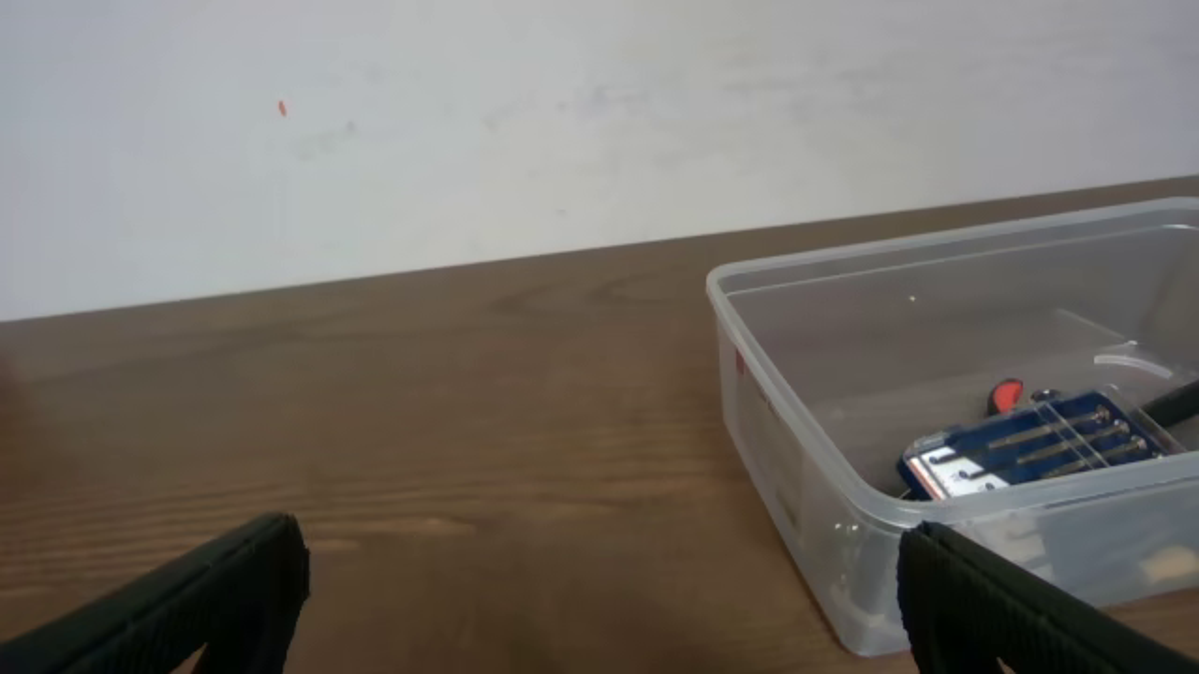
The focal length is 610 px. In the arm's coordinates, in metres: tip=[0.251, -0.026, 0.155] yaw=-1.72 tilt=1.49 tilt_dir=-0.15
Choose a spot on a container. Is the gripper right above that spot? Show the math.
Container: pixel (806, 431)
Going straight down, the gripper lands: below the picture
Offset right in the picture ≈ 0.068 m
Offset up in the picture ≈ 0.104 m
Picture right, in the arm's axes = (cos(yaw), sin(yaw)) = (cos(-1.72), sin(-1.72)) = (-0.149, -0.989)
Picture up, in the arm's axes = (-sin(yaw), cos(yaw)) = (0.989, -0.149)
Move = offset right × picture right + offset up × picture up = 0.068 × (-0.149, -0.989) + 0.104 × (0.989, -0.149) = (0.093, -0.083) m
New position = tip + move = (0.251, -0.026) + (0.093, -0.083) = (0.344, -0.109) m
Distance to move = √(0.093² + (-0.083)²) = 0.125 m
Lined up (within 0.02 m)? 0.125 ≥ 0.02, so no
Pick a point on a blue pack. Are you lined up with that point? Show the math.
Blue pack: pixel (1031, 446)
Going straight down, the gripper lands: below the picture
Offset right in the picture ≈ 0.192 m
Offset up in the picture ≈ 0.152 m
Picture right, in the arm's axes = (cos(yaw), sin(yaw)) = (cos(-1.72), sin(-1.72)) = (-0.149, -0.989)
Picture up, in the arm's axes = (-sin(yaw), cos(yaw)) = (0.989, -0.149)
Move = offset right × picture right + offset up × picture up = 0.192 × (-0.149, -0.989) + 0.152 × (0.989, -0.149) = (0.122, -0.213) m
New position = tip + move = (0.251, -0.026) + (0.122, -0.213) = (0.373, -0.239) m
Distance to move = √(0.122² + (-0.213)²) = 0.245 m
Lined up (within 0.02 m)? 0.245 ≥ 0.02, so no
